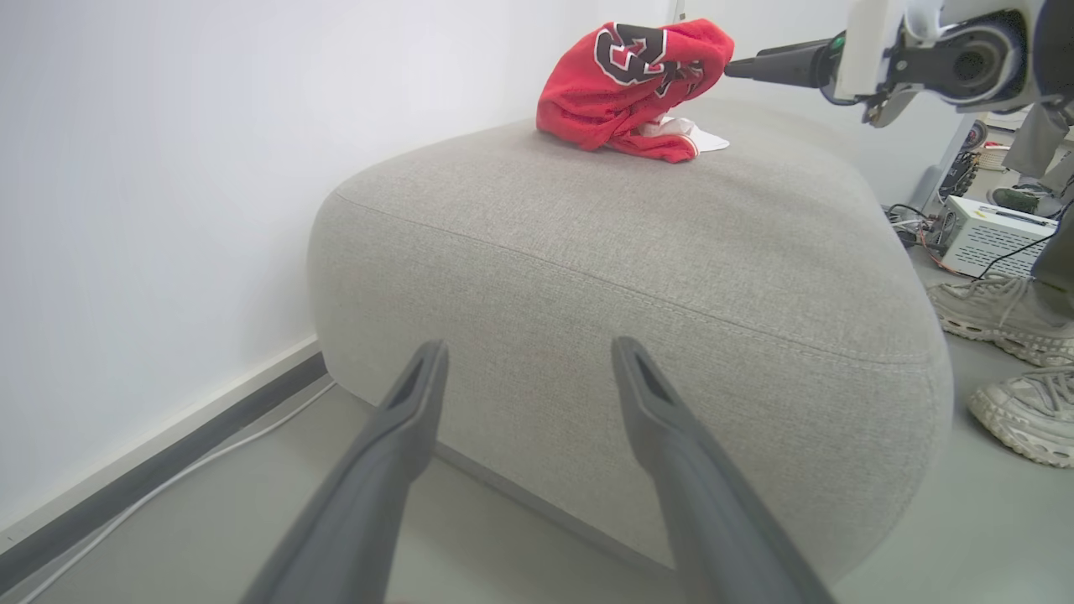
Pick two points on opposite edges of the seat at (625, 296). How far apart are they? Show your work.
Actual size: about 48.8 cm
Endpoints: (364, 171), (940, 447)
Size in pixels = sqrt((940 - 364)^2 + (447 - 171)^2) = 639 px
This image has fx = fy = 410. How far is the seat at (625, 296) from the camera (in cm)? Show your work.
Depth = focal length * actual size / size in pixels = 410 * 48.8 / 639 = 31.3 cm
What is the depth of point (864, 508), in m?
0.242
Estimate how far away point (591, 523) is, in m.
0.340
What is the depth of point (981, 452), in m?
0.566
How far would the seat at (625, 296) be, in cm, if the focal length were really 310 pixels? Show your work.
Depth = focal length * actual size / size in pixels = 310 * 48.8 / 639 = 23.7 cm
